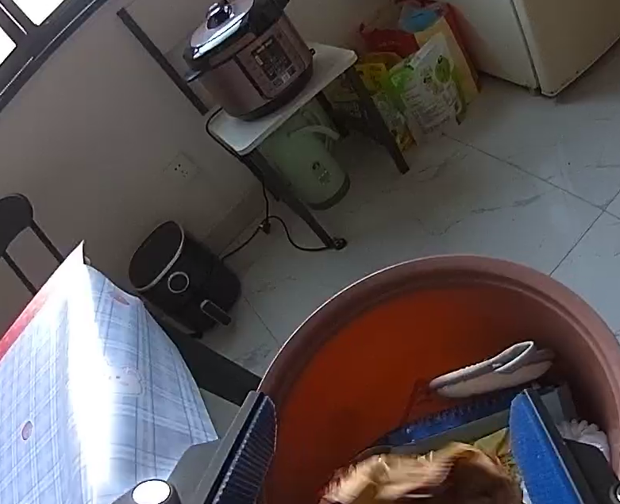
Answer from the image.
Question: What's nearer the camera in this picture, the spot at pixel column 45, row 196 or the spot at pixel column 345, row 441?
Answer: the spot at pixel column 345, row 441

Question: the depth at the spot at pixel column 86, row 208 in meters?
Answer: 1.44 metres

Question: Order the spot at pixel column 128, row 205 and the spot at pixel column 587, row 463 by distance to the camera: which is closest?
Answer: the spot at pixel column 587, row 463

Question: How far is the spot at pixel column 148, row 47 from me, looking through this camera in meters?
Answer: 1.30 metres

